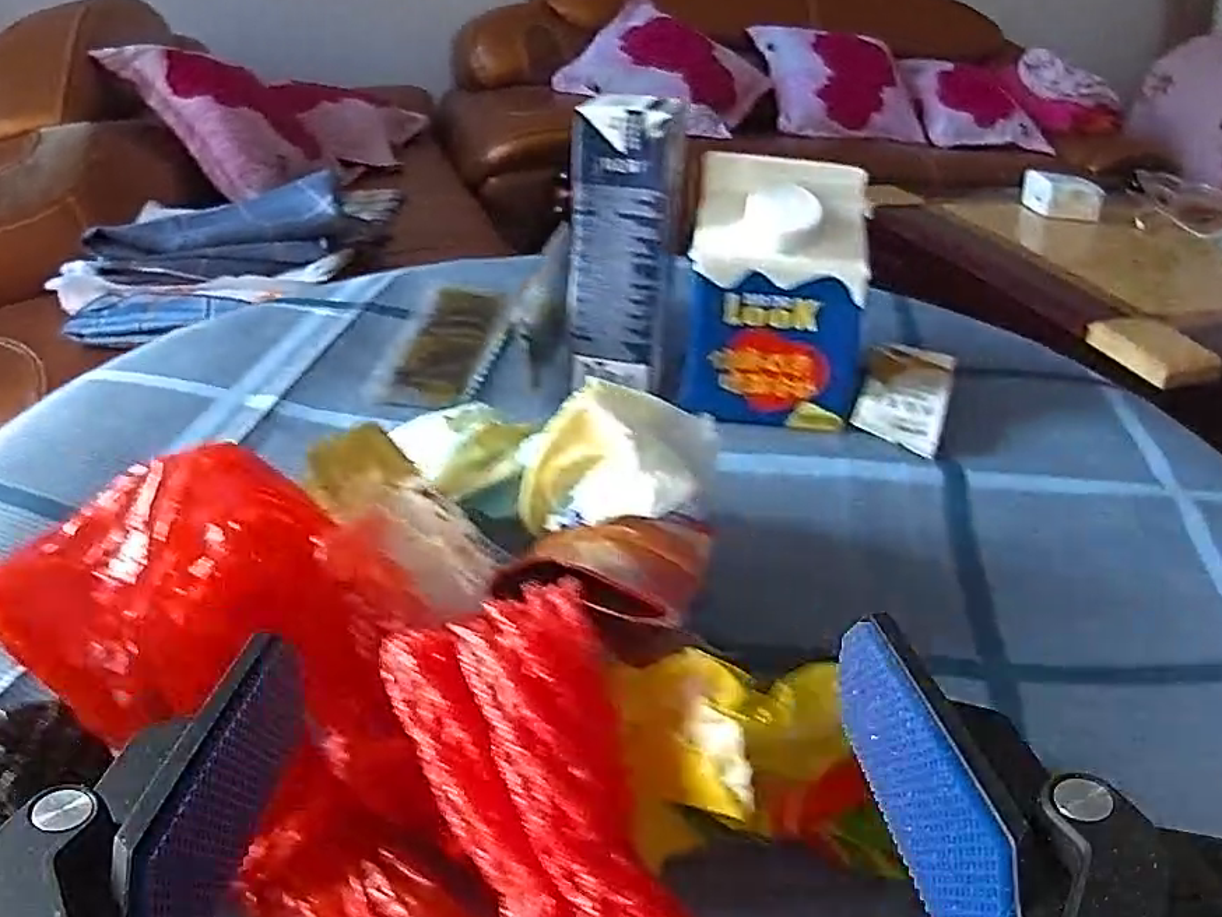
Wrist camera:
1. Hit the blue-grey checked cloth located at (1081, 568) sideways toward the farthest side edge of the frame. Which way is that, right or left?
Left.
2. Suppose someone pokes the dark pine cone so it slides right in the picture; does it go away from the centre or toward the centre of the frame?
Toward the centre.
